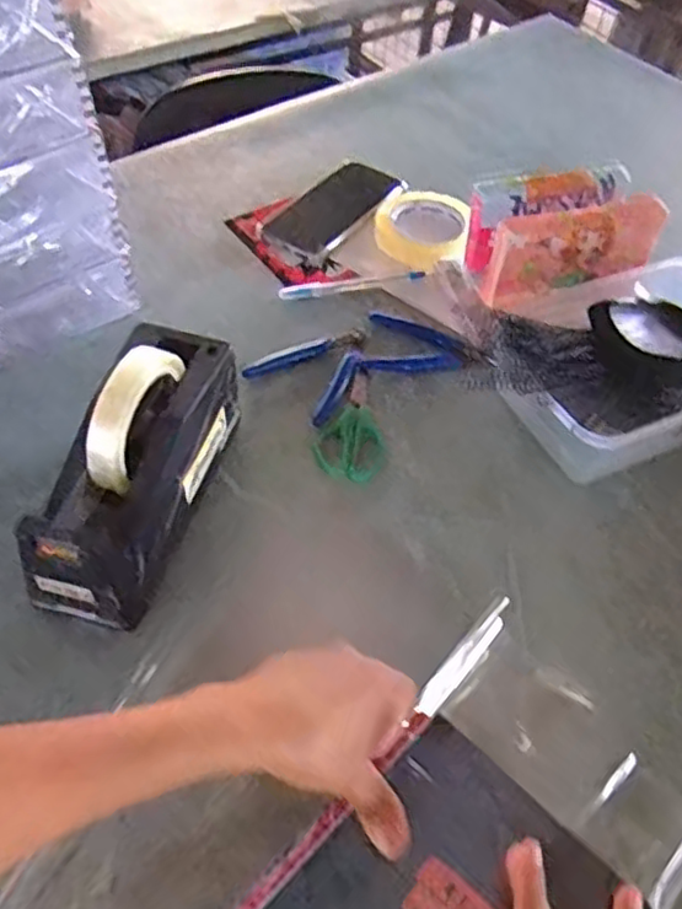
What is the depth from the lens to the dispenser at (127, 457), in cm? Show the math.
Opposite edges: (195, 333), (58, 612)
Physical size across the line of sight ≈ 21.2 cm
Size in pixels = √((195 − 58)² + (612 − 333)²) = 311 px
Focal length ≈ 780 px
Depth = focal length × physical size / size in pixels = 780 × 21.2 / 311 = 53.2 cm
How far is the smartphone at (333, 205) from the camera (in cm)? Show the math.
Opposite edges: (284, 249), (383, 171)
Physical size across the line of sight ≈ 13.2 cm
Size in pixels = √((383 − 284)² + (249 − 171)²) = 126 px
Depth = focal length × physical size / size in pixels = 780 × 13.2 / 126 = 81.7 cm
